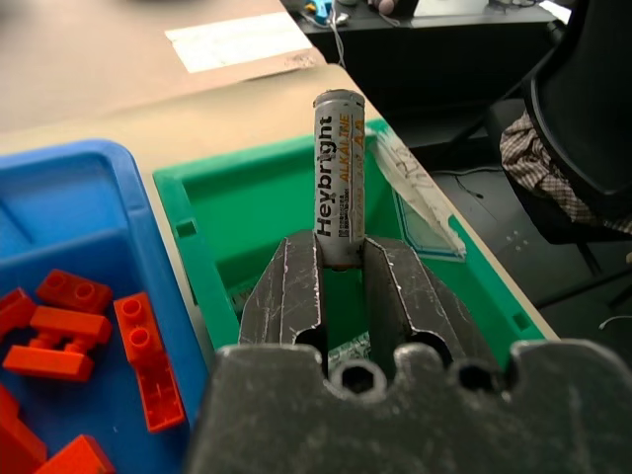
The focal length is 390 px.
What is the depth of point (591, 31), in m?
0.747
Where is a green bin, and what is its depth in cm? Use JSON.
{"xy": [248, 211], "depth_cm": 19.8}
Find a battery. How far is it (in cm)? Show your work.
Pixel: (338, 178)
Edge pixels: (339, 90), (339, 269)
Size in pixels = 269 - 90 = 179 px
Actual size: about 4.7 cm
Depth = focal length * actual size / size in pixels = 390 * 4.7 / 179 = 10.2 cm
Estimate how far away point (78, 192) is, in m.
0.202
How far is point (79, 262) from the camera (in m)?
0.220
